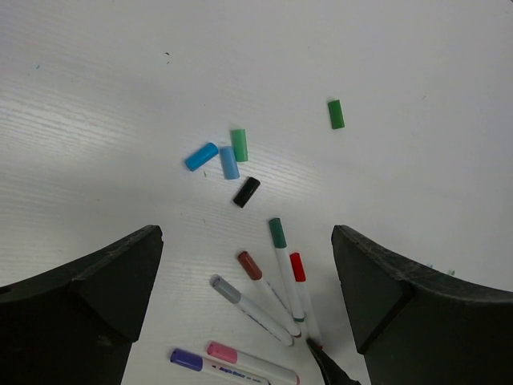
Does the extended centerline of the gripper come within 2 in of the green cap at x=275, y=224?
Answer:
no
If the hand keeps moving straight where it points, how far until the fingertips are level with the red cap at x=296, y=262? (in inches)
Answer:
3.0 in
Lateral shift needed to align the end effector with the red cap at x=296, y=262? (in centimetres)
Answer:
right 4.7 cm
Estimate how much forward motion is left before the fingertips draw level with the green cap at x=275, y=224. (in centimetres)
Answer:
9.7 cm
